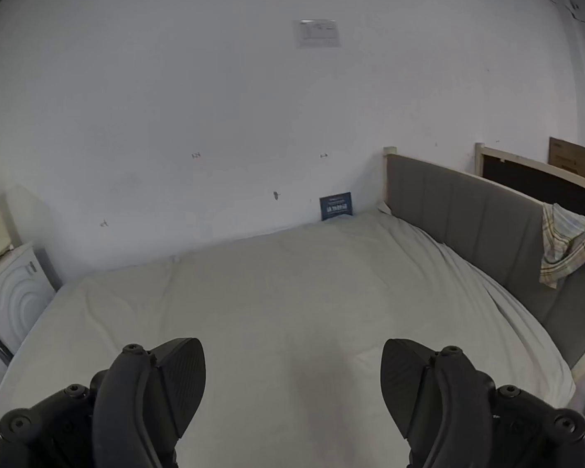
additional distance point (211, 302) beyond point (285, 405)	33.3 centimeters
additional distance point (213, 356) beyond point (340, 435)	20.7 centimeters
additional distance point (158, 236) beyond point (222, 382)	65.9 centimeters
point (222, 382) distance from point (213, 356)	8.4 centimeters
